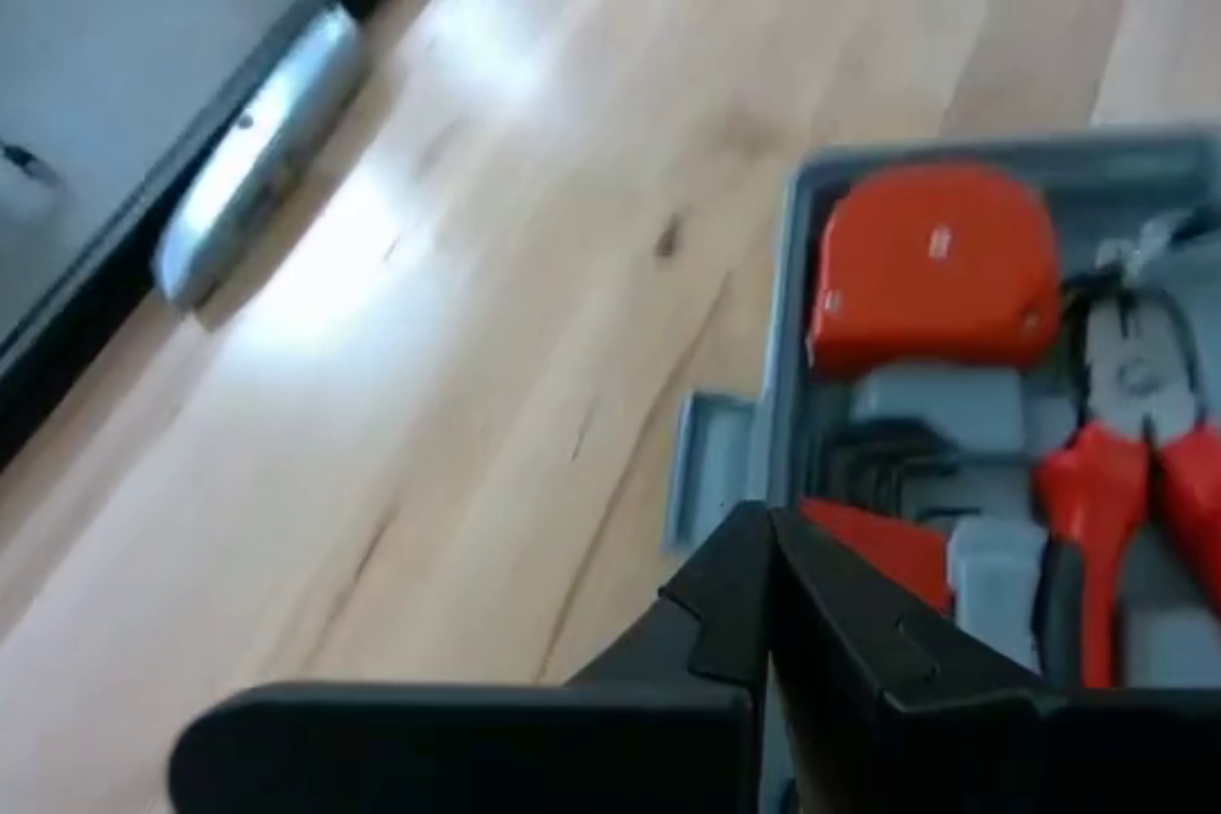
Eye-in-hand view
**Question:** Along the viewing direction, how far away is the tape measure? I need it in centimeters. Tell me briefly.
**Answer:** Maybe 17.9cm.

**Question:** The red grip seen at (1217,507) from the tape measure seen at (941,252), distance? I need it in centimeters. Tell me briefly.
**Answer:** About 8.2cm apart.

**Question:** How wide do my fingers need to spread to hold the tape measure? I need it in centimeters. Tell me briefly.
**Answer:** I'd estimate 5.6cm.

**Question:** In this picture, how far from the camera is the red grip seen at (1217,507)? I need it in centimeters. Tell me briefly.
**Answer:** The depth is 15.3cm.

